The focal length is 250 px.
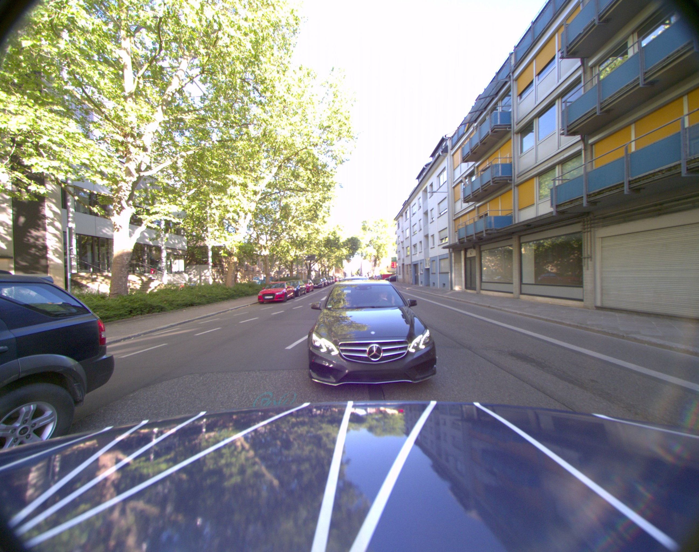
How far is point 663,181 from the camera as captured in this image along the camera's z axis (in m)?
5.70

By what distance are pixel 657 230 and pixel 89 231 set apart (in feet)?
108

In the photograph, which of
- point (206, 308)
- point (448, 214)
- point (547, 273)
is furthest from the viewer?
point (448, 214)

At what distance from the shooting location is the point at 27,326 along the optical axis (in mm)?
2212

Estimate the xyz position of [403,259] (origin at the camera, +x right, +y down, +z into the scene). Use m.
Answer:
(9.37, -3.47, 43.38)

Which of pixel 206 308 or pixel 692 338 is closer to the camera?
pixel 692 338

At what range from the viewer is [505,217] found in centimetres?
1300

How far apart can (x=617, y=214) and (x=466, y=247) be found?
1074 cm

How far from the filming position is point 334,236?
1434 inches

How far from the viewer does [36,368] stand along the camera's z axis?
7.11 ft

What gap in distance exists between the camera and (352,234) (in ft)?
189

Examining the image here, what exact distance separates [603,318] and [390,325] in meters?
8.83

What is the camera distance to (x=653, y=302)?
7203 mm

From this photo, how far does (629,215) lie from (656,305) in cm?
280

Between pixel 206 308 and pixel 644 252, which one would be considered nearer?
pixel 644 252

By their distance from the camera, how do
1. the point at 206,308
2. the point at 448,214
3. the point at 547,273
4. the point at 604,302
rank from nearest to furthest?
the point at 604,302 < the point at 206,308 < the point at 547,273 < the point at 448,214

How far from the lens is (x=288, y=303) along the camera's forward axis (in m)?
16.3

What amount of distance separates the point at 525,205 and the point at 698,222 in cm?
655

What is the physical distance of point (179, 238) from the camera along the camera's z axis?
30.4 metres

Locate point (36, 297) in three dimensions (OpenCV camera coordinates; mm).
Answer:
(-3092, 189, 2415)

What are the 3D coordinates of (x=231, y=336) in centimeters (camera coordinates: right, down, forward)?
(-361, 175, 744)

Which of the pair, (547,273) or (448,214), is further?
(448,214)

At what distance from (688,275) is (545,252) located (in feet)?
37.3
